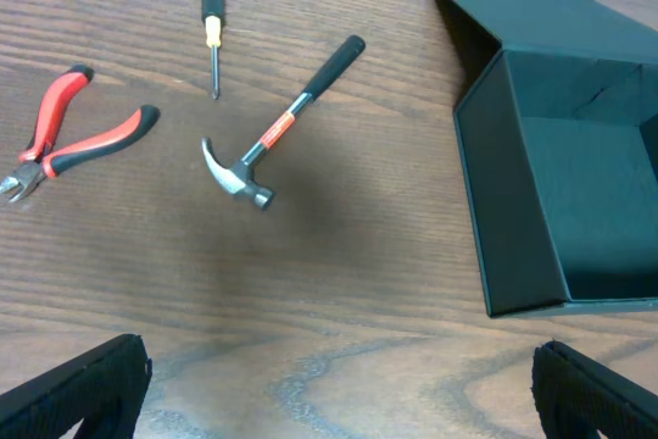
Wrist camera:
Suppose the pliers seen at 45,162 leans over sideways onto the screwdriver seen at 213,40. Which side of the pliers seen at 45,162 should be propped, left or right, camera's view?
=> Right.
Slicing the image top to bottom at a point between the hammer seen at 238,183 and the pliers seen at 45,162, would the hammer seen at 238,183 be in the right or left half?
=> Right.
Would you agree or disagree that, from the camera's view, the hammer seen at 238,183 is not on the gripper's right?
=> Agree.
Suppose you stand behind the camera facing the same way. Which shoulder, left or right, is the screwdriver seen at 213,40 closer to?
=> Left.
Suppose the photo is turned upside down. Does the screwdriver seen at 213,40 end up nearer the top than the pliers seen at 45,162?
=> No.
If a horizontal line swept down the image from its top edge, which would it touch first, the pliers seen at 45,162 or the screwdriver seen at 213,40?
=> The screwdriver.
